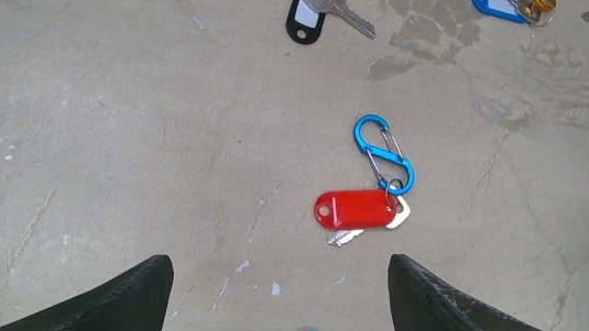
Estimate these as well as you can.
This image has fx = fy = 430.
(1) When the gripper slides sideways to push the red-tagged key seen at (364,208), which side of the gripper trails, right or left, from the camera's view?
Solution: left
(2) Would a small rightward step of the gripper, as seen by the wrist camera, shrink its side-to-side gap to the red-tagged key seen at (364,208)?
Solution: yes
